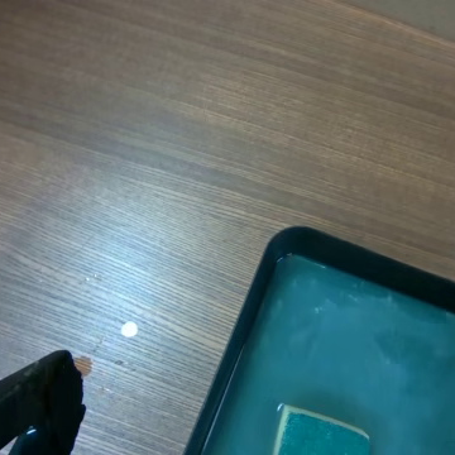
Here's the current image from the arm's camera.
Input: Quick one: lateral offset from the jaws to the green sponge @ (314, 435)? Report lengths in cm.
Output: Approximately 1.9 cm right.
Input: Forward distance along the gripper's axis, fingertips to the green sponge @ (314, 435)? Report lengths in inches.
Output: 3.9 in along the approach axis.
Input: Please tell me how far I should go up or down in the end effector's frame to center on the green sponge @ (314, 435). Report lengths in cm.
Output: Go 15.2 cm down.
